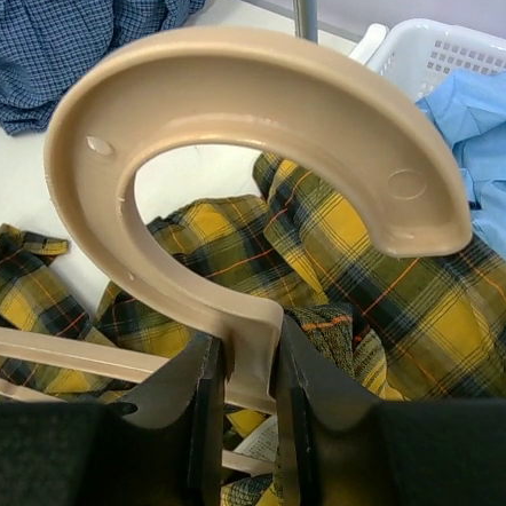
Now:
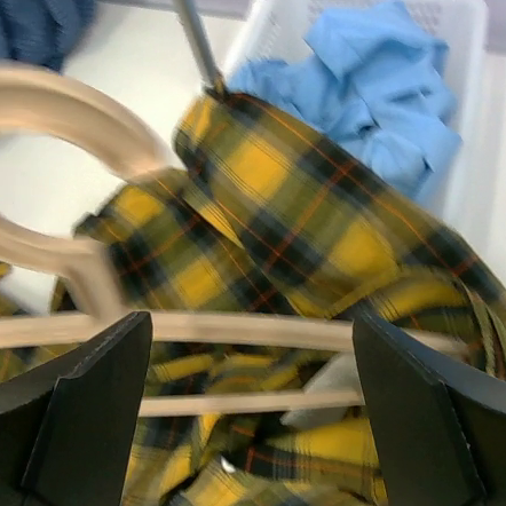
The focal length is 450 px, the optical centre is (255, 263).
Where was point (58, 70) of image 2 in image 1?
hidden
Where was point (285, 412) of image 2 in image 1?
hidden
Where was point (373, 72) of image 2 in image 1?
[489, 146]
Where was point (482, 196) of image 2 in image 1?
out of view
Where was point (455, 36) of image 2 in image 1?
out of view
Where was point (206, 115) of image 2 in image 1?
hidden
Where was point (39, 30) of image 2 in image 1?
[146, 11]
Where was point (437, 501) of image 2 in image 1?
on the gripper
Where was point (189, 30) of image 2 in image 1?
hidden
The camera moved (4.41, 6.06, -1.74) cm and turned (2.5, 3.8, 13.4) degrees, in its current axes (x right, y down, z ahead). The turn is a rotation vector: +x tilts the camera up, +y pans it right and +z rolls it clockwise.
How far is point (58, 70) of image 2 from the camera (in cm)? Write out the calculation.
In image 1: hidden, so can't triangulate
Estimated depth ≈ 70.9 cm
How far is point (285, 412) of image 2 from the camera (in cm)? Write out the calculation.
In image 1: hidden, so can't triangulate
Estimated depth ≈ 37.3 cm
